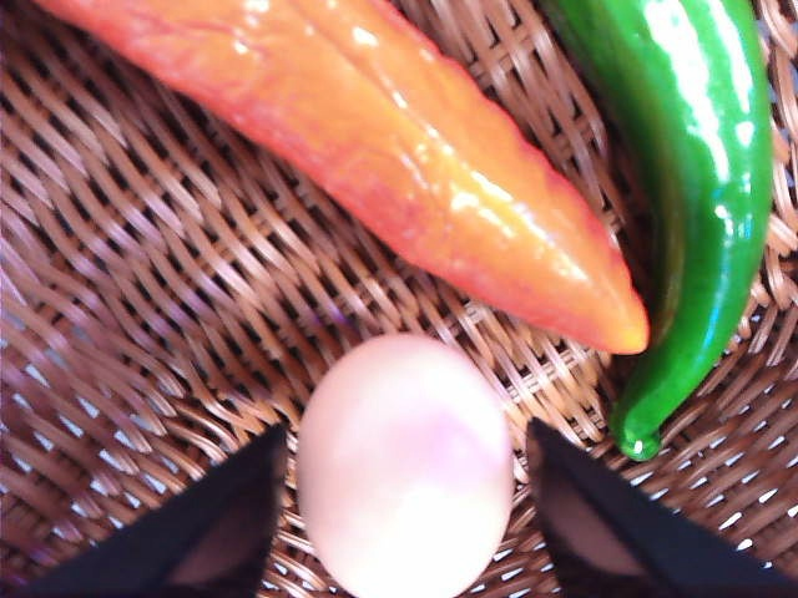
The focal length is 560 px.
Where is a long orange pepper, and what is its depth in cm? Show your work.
Pixel: (387, 162)
Edge pixels: (328, 191), (431, 42)
Apparent span = √((431 − 328)² + (191 − 42)²) = 181 px
Actual span ≈ 2.9 cm
Distance from the camera = focal length × actual span ÷ apparent span = 560 × 2.9 ÷ 181 = 9.0 cm
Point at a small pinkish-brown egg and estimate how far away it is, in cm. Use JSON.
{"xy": [405, 464], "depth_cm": 10.0}
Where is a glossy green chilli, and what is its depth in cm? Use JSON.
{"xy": [698, 187], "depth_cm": 10.0}
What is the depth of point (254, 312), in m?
0.13
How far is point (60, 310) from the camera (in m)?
0.12
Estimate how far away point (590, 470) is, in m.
0.10
